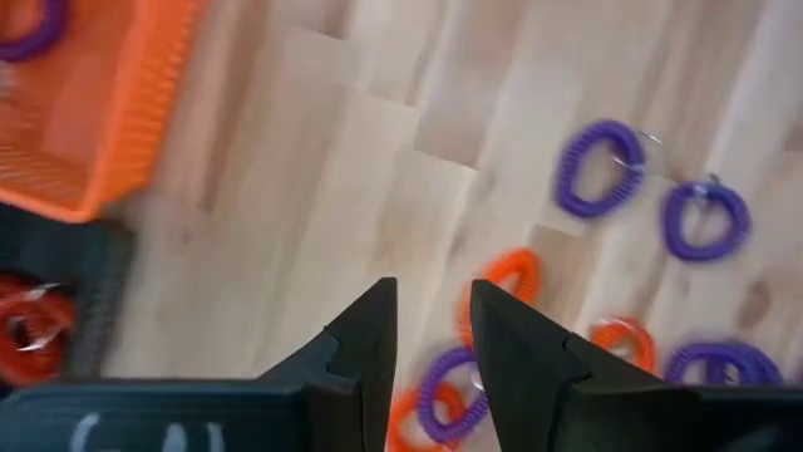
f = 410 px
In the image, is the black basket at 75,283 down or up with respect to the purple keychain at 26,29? down
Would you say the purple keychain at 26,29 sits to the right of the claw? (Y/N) N
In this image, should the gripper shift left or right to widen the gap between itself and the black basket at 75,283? right
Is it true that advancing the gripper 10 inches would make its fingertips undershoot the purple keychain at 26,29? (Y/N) N
